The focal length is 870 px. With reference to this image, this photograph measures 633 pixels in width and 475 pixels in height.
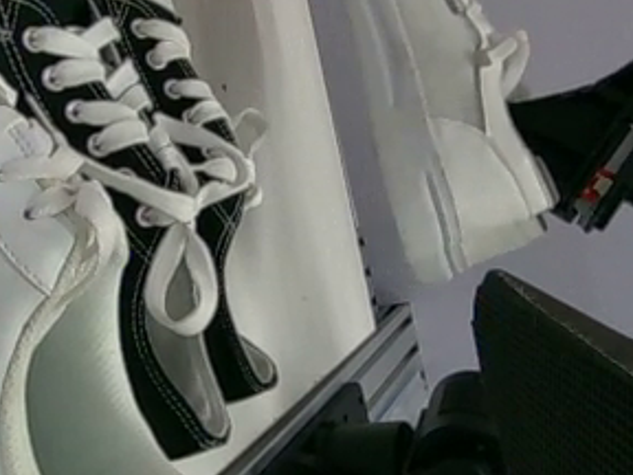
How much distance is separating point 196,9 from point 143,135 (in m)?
0.251

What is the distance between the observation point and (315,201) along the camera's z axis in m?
0.709

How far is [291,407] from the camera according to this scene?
1.976 ft

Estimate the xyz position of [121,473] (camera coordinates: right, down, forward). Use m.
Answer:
(-0.058, 0.070, 0.257)

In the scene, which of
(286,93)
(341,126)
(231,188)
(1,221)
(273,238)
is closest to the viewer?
(1,221)

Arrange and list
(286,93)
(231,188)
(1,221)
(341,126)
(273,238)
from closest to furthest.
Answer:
1. (1,221)
2. (231,188)
3. (273,238)
4. (286,93)
5. (341,126)

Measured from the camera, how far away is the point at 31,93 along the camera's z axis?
0.320m

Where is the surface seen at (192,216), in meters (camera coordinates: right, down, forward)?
(-0.049, -0.008, 0.336)

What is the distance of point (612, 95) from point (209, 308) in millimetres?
270

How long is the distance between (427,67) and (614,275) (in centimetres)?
46.0

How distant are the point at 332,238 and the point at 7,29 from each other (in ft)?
1.447

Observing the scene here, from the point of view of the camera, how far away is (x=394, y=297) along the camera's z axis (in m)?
0.902

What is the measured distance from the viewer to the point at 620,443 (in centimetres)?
10.2

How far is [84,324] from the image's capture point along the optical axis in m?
0.257

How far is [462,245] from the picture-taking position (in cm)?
47.3

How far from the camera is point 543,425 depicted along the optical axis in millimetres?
124

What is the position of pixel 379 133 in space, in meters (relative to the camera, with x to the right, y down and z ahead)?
(0.033, -0.057, 0.471)

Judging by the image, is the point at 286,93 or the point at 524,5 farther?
the point at 524,5

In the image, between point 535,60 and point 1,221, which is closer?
point 1,221

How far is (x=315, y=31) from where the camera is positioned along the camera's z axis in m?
0.809

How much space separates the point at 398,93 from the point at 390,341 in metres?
0.406

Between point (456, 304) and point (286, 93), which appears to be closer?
point (286, 93)

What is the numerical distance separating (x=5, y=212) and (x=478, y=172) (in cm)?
30.2
